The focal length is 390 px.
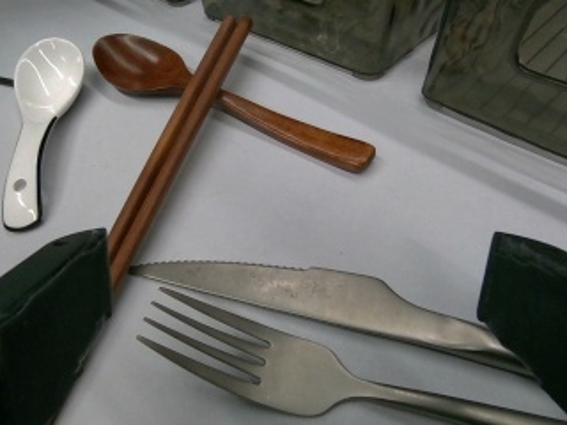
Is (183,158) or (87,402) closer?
(87,402)

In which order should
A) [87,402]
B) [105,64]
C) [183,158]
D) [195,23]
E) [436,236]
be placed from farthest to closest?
[195,23], [105,64], [183,158], [436,236], [87,402]

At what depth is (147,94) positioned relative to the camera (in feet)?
0.726

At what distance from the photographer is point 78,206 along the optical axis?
6.70 inches

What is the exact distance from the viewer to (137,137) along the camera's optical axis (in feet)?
0.649

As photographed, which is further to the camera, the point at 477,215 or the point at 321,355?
the point at 477,215

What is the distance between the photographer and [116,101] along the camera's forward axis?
220 mm

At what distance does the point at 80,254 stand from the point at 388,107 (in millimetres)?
172

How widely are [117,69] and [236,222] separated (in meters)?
0.130

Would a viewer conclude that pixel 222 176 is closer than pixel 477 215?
No

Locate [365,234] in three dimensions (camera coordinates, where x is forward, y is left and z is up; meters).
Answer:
(0.152, -0.032, -0.009)

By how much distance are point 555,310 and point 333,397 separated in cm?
6.6

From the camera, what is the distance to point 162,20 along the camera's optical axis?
0.282 metres

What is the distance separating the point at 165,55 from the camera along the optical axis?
0.219 metres

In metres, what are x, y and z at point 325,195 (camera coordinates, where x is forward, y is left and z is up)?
(0.166, -0.017, 0.007)

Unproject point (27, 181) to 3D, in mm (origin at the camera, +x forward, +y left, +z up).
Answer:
(167, 117, 14)

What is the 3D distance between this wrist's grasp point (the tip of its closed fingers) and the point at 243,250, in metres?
0.042

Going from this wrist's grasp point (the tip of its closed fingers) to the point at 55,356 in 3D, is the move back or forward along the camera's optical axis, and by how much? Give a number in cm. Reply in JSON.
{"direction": "back", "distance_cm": 5.2}

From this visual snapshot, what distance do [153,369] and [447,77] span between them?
0.174 m

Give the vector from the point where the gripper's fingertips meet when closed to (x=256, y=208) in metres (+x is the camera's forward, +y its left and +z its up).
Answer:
(0.051, 0.012, 0.008)

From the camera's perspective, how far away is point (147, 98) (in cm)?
21.9

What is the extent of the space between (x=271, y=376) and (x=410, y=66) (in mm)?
182

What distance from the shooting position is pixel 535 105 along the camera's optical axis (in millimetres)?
163

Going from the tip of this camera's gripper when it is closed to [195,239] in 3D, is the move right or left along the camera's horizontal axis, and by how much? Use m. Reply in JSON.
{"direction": "left", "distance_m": 0.036}

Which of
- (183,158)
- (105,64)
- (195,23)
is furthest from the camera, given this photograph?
(195,23)

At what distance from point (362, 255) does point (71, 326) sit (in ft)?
0.345

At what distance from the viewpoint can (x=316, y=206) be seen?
0.532 feet
